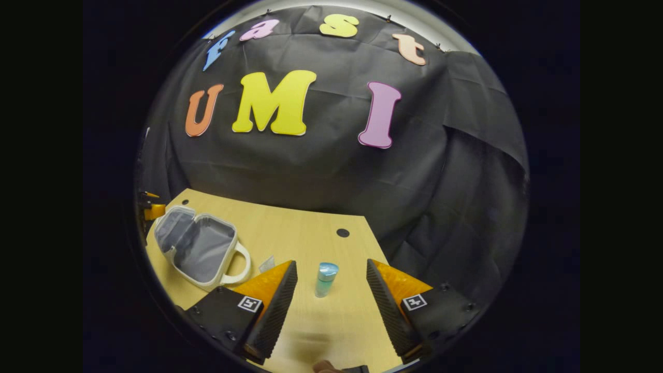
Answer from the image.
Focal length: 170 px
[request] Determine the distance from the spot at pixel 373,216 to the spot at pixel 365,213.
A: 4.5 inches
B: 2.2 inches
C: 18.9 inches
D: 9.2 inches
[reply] B
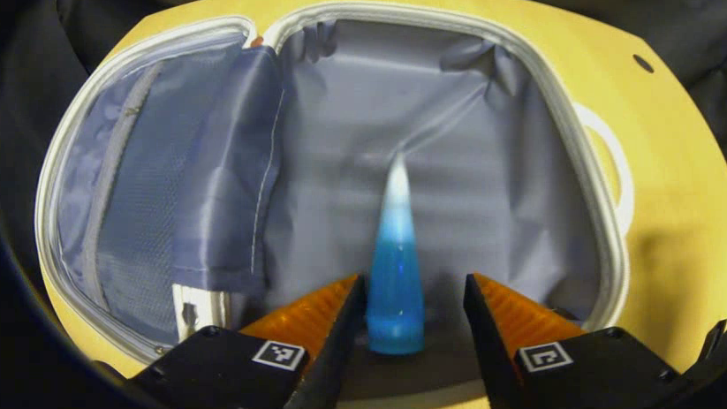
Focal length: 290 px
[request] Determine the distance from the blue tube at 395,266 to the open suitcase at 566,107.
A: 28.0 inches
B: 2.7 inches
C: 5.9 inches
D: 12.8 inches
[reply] C
